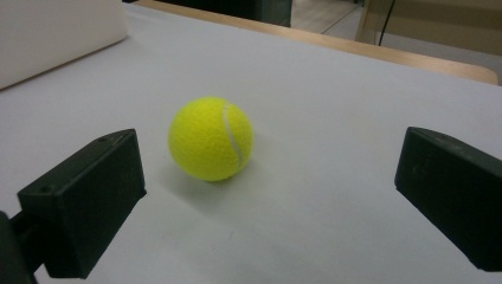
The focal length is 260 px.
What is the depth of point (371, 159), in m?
0.23
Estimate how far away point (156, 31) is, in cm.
47.8
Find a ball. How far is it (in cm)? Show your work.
Position in the image: (211, 139)
Opposite edges: (173, 120), (249, 158)
Size in pixels = √((249 − 173)² + (158 − 120)²) = 85 px
Real size ≈ 6.2 cm
Distance = focal length × real size / size in pixels = 260 × 6.2 / 85 = 19.0 cm
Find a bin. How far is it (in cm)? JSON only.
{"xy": [53, 36], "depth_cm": 34.5}
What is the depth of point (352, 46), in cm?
47.7
